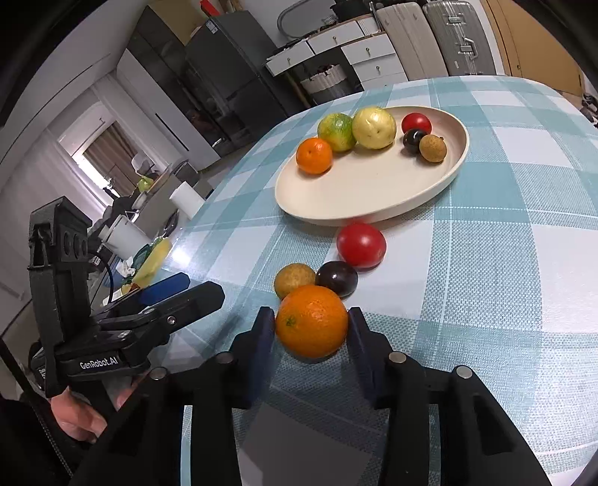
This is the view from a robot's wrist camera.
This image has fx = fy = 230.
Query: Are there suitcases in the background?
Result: Yes, two.
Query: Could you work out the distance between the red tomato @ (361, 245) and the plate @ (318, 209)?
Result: 86mm
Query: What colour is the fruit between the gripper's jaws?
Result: Orange.
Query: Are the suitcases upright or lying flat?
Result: The suitcases are standing upright.
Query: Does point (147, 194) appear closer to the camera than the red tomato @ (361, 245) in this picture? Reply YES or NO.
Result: NO
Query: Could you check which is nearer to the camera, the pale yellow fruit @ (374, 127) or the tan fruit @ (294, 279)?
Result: The tan fruit
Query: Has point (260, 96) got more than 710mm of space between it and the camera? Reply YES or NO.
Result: YES
